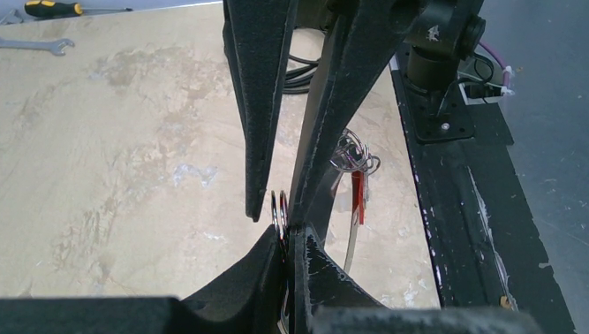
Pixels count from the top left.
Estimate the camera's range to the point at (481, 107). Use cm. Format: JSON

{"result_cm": 47.0}

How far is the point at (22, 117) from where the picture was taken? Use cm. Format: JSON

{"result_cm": 56.5}

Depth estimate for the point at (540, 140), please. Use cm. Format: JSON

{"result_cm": 43.5}

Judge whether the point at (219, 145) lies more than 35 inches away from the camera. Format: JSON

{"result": false}

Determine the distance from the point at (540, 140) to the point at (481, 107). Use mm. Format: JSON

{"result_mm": 79}

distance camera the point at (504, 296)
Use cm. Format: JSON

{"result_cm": 35.2}

